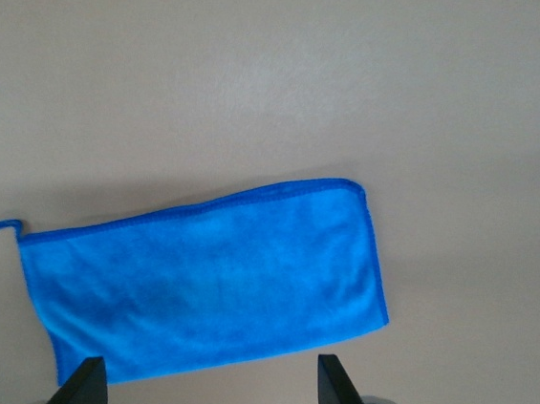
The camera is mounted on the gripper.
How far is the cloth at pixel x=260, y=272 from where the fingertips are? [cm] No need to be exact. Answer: 15
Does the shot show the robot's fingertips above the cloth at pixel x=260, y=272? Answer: no
